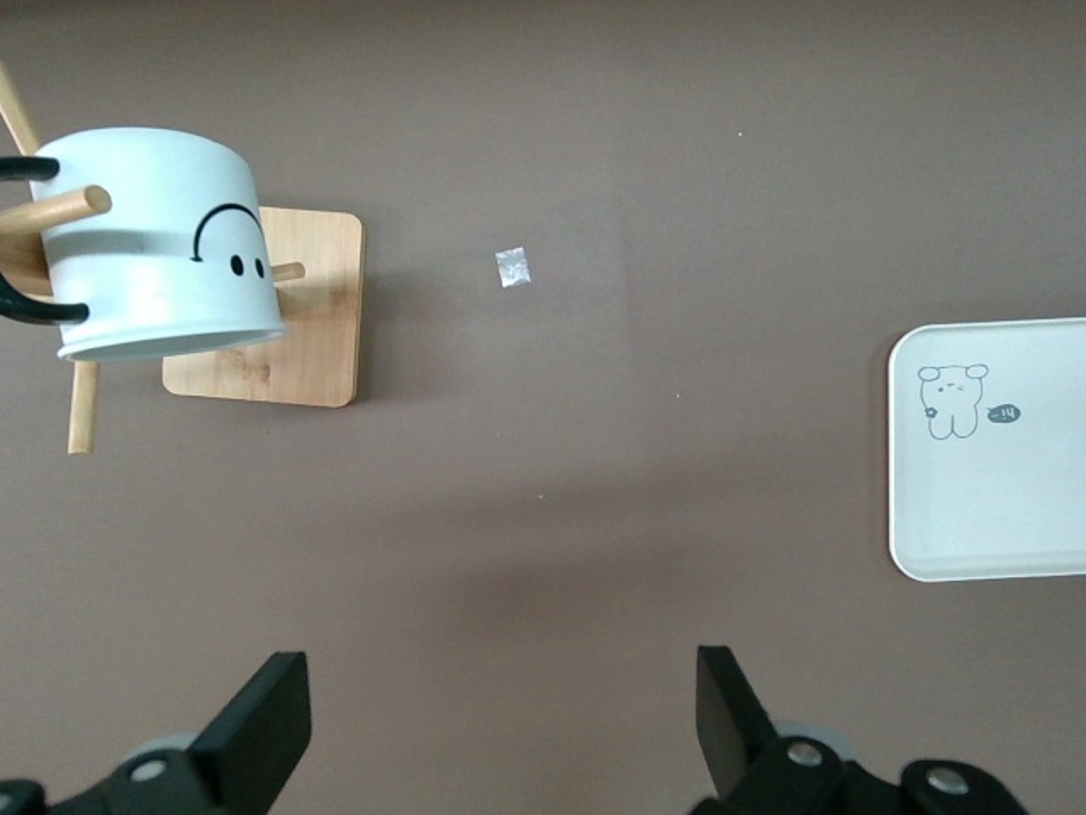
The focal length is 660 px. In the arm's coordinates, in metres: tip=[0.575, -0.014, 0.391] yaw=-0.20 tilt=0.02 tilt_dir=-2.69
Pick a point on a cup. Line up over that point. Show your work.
Cup: pixel (167, 270)
Spot straight below the gripper: (544, 440)
Offset right in the picture ≈ -0.147 m
Offset up in the picture ≈ 0.113 m
Picture right, in the arm's axes = (cos(yaw), sin(yaw)) = (cos(-0.20), sin(-0.20)) = (0.980, -0.199)
Picture up, in the arm's axes = (-sin(yaw), cos(yaw)) = (0.199, 0.980)
Move = offset right * picture right + offset up * picture up = -0.147 * (0.980, -0.199) + 0.113 * (0.199, 0.980) = (-0.122, 0.140) m
Target = tip + move = (0.575, -0.014) + (-0.122, 0.140) = (0.453, 0.126) m
Length of the move = sqrt((-0.122)^2 + 0.140^2) = 0.186 m
Lined up before moving (within 0.02 m)? 0.186 >= 0.02, so no
